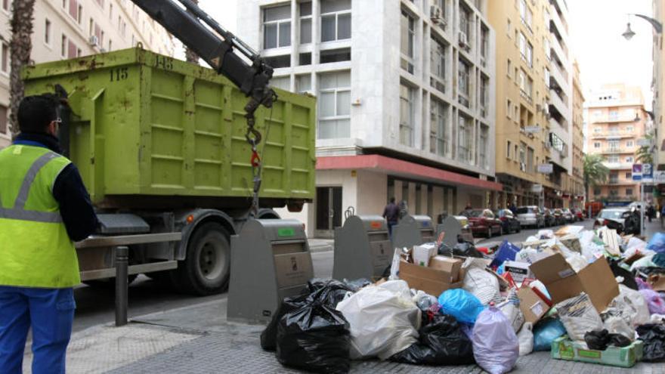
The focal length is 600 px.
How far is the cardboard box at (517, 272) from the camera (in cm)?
716.8
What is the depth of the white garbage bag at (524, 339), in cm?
553.1
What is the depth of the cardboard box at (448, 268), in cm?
639.8
